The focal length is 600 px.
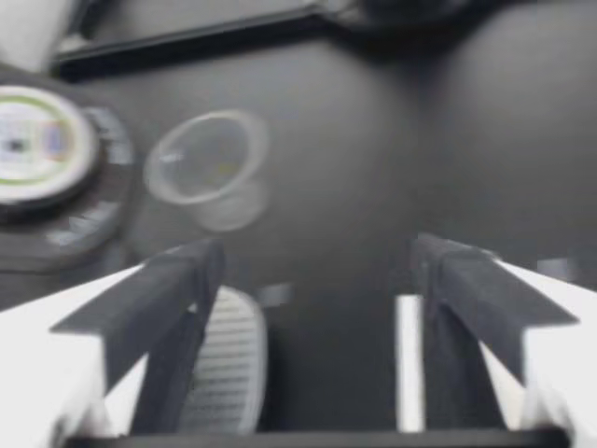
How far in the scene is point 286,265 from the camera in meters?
0.475

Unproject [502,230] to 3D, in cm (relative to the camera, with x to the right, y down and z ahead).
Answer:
(13.9, 0.7, 44.7)

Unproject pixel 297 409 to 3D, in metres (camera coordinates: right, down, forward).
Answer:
(-0.014, 0.130, 0.410)

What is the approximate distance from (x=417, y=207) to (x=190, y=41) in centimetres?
33.5

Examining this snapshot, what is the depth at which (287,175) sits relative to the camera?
525mm

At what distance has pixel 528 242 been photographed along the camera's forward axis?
1.435 ft

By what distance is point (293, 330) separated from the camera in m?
0.443

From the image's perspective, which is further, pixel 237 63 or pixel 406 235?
pixel 237 63

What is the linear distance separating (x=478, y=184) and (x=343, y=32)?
0.234m

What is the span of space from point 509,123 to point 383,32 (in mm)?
164

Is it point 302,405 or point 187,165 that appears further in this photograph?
point 187,165

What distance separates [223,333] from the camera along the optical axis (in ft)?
1.418

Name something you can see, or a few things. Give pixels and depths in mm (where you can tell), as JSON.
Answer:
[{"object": "capsule", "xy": [33, 146]}, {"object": "tray", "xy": [229, 373], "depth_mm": 414}, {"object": "cup", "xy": [206, 168], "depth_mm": 545}]

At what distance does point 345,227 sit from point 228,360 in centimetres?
14.1

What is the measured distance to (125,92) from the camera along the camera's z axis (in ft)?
2.110

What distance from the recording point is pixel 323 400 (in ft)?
1.341

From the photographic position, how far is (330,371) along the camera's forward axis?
420 mm

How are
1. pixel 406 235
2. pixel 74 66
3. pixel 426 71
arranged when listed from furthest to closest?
pixel 74 66
pixel 426 71
pixel 406 235
